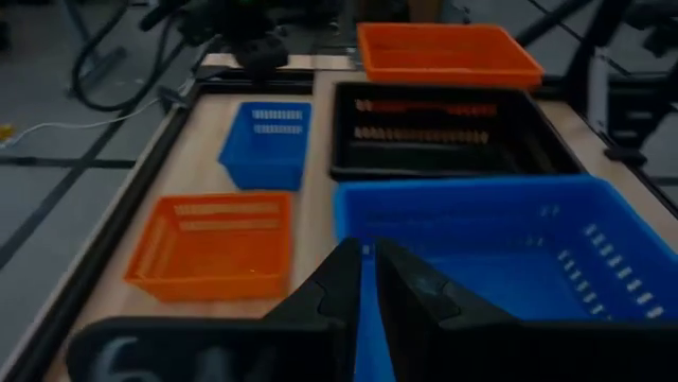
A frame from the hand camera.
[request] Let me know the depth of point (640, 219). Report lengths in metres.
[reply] Around 0.168m.
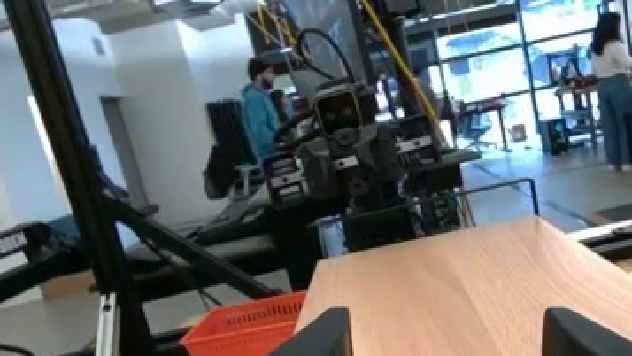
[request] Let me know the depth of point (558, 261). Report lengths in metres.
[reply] Around 0.361m.
